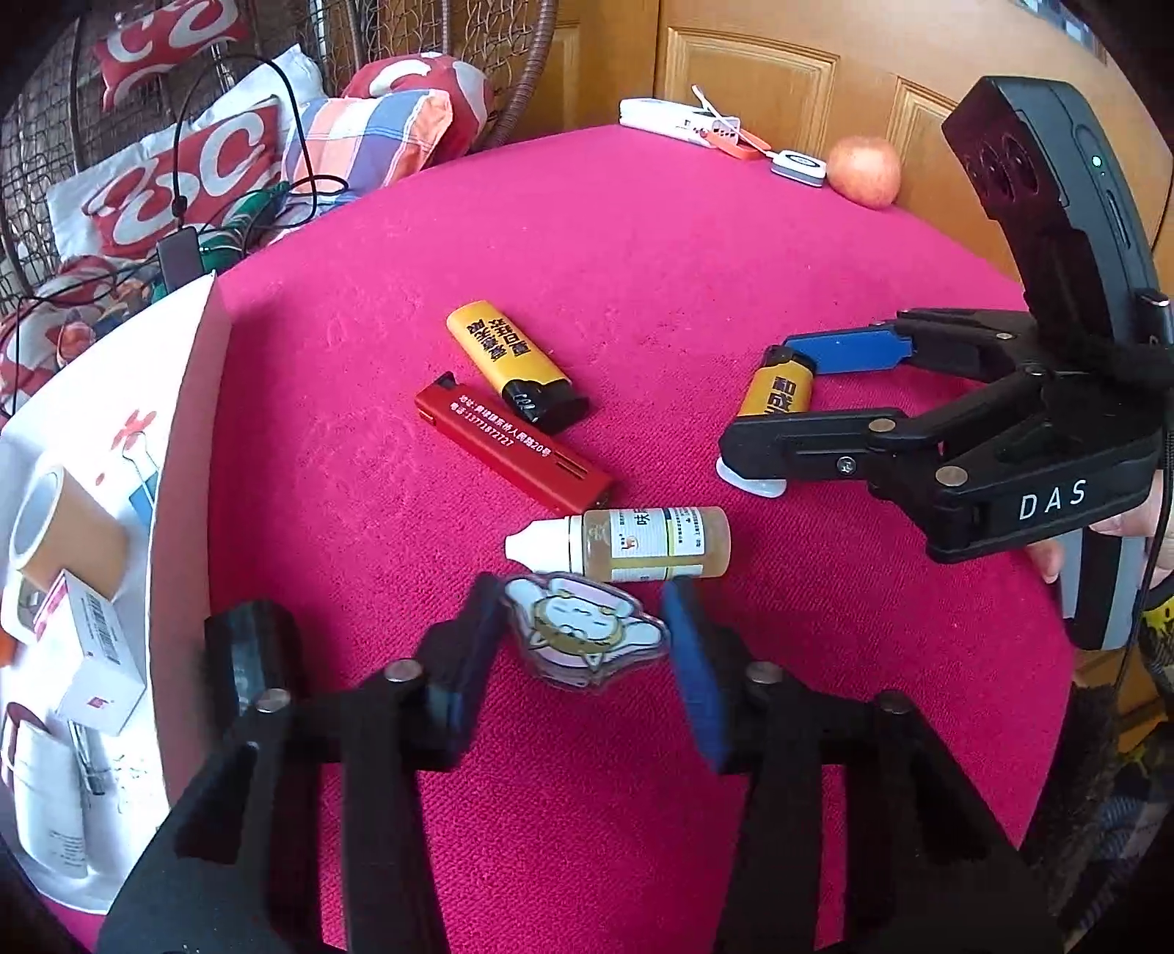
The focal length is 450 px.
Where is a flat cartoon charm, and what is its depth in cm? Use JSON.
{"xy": [588, 632], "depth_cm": 10.5}
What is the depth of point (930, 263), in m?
0.28
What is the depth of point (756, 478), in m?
0.12
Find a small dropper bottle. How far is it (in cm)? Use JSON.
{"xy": [624, 547], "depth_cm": 11.7}
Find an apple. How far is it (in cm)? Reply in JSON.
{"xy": [866, 169], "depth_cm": 29.6}
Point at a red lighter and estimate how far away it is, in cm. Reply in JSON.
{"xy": [514, 448], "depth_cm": 14.0}
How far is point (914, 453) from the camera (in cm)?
7.8
